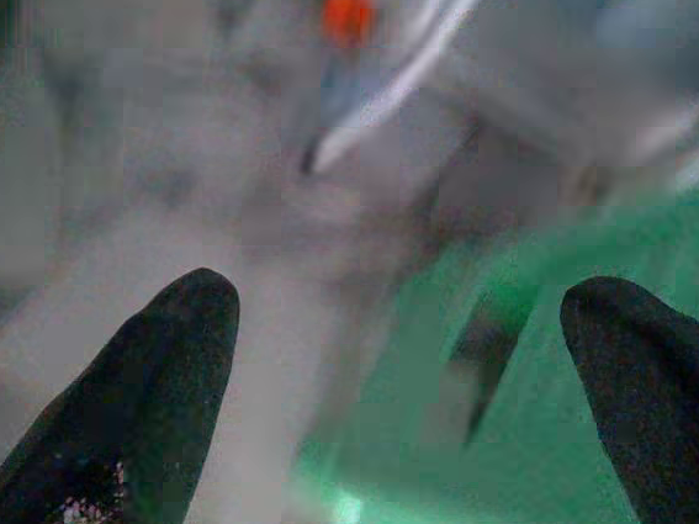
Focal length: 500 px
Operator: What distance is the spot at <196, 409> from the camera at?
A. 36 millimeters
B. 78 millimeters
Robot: B.
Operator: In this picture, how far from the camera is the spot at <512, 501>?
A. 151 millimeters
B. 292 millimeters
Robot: B.
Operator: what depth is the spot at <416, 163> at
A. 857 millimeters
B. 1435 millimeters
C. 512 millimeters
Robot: A.
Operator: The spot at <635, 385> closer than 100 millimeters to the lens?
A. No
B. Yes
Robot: B.
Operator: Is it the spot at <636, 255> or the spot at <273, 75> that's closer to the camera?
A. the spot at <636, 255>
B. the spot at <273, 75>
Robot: A.
